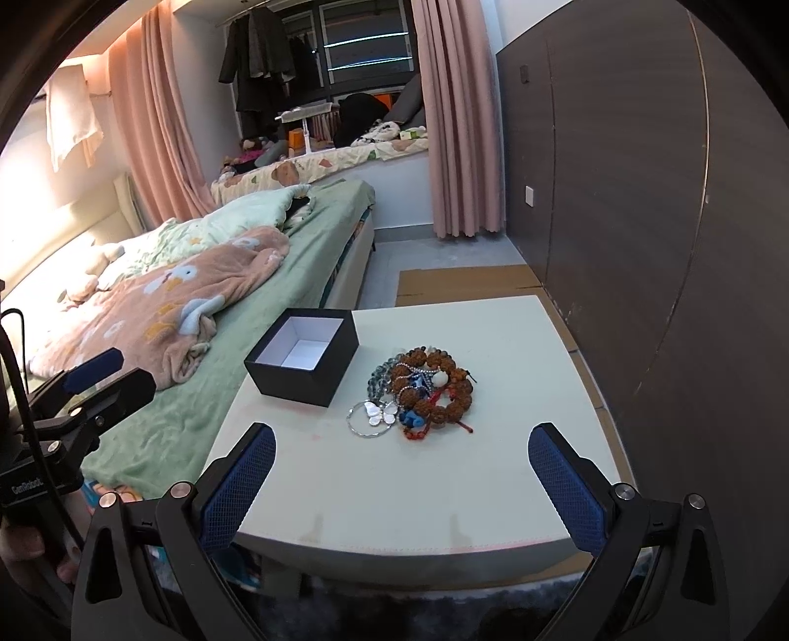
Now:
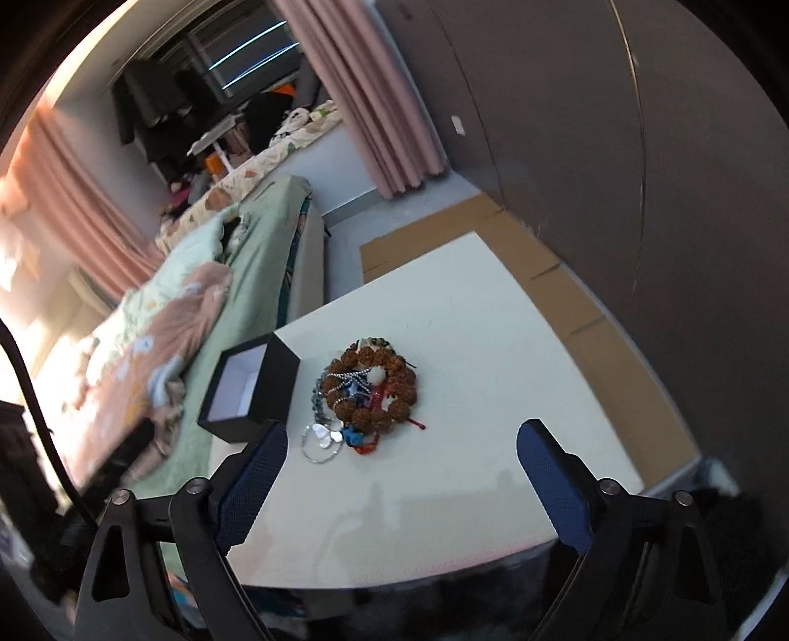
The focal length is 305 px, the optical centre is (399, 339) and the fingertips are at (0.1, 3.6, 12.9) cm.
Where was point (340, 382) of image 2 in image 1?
[409, 373]
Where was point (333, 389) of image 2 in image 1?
[402, 377]
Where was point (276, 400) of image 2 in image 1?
[337, 369]
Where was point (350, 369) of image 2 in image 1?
[419, 366]
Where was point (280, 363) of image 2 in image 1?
[346, 340]
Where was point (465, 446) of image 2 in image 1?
[503, 455]
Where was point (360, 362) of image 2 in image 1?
[427, 364]
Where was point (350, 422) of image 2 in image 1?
[410, 408]
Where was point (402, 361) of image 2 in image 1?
[466, 374]
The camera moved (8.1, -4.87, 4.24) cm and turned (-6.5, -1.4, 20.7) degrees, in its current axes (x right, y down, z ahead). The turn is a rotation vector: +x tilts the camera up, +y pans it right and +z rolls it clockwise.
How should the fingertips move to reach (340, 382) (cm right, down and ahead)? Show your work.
In image 1: (409, 373)
Lens distortion: small
Without the rotation = (409, 373) rotated by (6.5, 1.4, -20.7) degrees = (421, 332)
Disparity in x = 421 − 340 = 81 px
Pixels from centre = 421 − 399 = 22 px
Depth = (focal length × move right − pixels from centre × move ahead) / disparity = (305 × 8.1 − 22 × 4.24) / 81 = (2470.5 − 93.28) / 81 = 2377.22 / 81 = 29.3 cm
Right of the camera = (x − centre x) × depth / focal length = (340 − 399) × 29.3 / 305 = -5.7 cm
Down from the camera = (y − centre y) × depth / focal length = (382 − 339) × 29.3 / 305 = 4.1 cm
Offset = (right, down, depth) − fingertips = (-5.7, 4.1, 29.3) − (0.1, 3.6, 12.9) = (-5.8, 0.5, 16.4) cm
Between the fingers? no
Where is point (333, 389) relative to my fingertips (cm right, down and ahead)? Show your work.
In image 1: (402, 377)
Lens distortion: small
Without the rotation = (402, 377) rotated by (6.5, 1.4, -20.7) degrees = (416, 338)
Disparity in x = 416 − 333 = 83 px
Pixels from centre = 416 − 399 = 17 px
Depth = (focal length × move right − pixels from centre × move ahead) / disparity = (305 × 8.1 − 17 × 4.24) / 83 = (2470.5 − 72.08) / 83 = 2398.42 / 83 = 28.9 cm
Right of the camera ≈ -6.4 cm
Down from the camera ≈ 4.9 cm
Offset = (right, down, depth) − fingertips = (-6.4, 4.9, 28.9) − (0.1, 3.6, 12.9) = (-6.5, 1.3, 16.0) cm
Between the fingers? no
